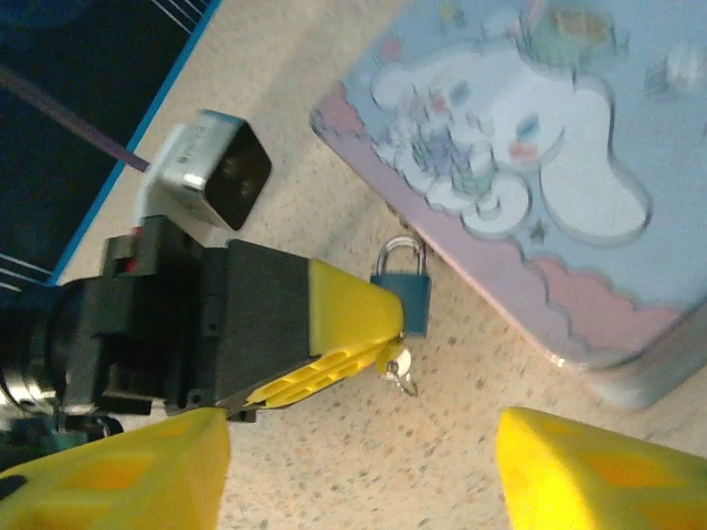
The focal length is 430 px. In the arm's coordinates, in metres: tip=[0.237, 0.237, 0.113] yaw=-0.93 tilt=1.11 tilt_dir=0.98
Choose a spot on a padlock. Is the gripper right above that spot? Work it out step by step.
Padlock: at (409, 286)
Where the gripper would land: (434, 450)
Gap right in the image ≈ -0.015 m
Gap up in the image ≈ 0.066 m
Image right, in the arm's axes = (cos(yaw), sin(yaw)) = (cos(-0.93), sin(-0.93)) = (0.598, -0.802)
Image up, in the arm's axes = (-sin(yaw), cos(yaw)) = (0.802, 0.598)
Move = gap right * image right + gap up * image up = -0.015 * (0.598, -0.802) + 0.066 * (0.802, 0.598) = (0.044, 0.051) m
Goal = tip + move = (0.237, 0.237) + (0.044, 0.051) = (0.281, 0.288) m
Length of the move = sqrt(0.044^2 + 0.051^2) = 0.067 m
Lined up (within 0.02 m)? 0.067 >= 0.02, so no
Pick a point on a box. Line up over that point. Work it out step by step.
Box: at (531, 133)
Where the gripper would land: (434, 450)
Gap right in the image ≈ 0.048 m
Gap up in the image ≈ 0.086 m
Image right, in the arm's axes = (cos(yaw), sin(yaw)) = (cos(-0.93), sin(-0.93)) = (0.598, -0.802)
Image up, in the arm's axes = (-sin(yaw), cos(yaw)) = (0.802, 0.598)
Move = gap right * image right + gap up * image up = 0.048 * (0.598, -0.802) + 0.086 * (0.802, 0.598) = (0.098, 0.013) m
Goal = tip + move = (0.237, 0.237) + (0.098, 0.013) = (0.335, 0.250) m
Length of the move = sqrt(0.098^2 + 0.013^2) = 0.099 m
Lined up already (within 0.02 m)? 0.099 >= 0.02, so no
